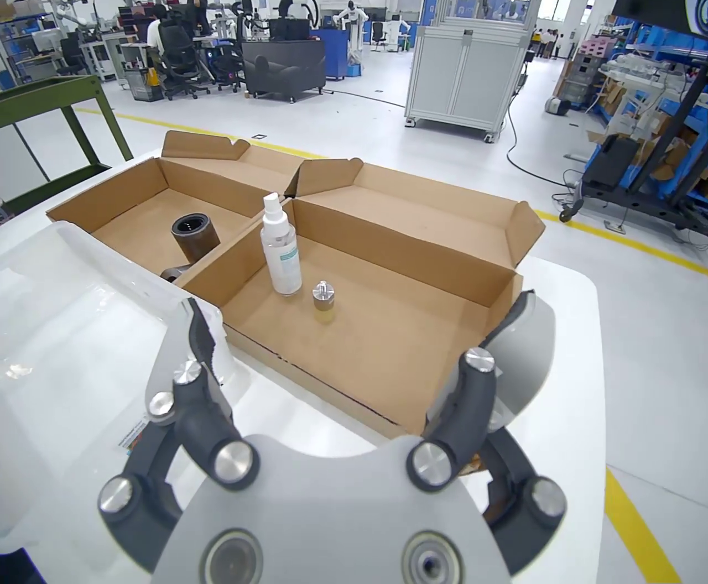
Which of point x=232, y=41 and point x=338, y=369 is at the front, depth-wise? -> point x=338, y=369
What's the range from the camera to point x=176, y=51 in m? -> 3.38
How far off is point x=247, y=113 from whoever took this picture in m? -> 3.00
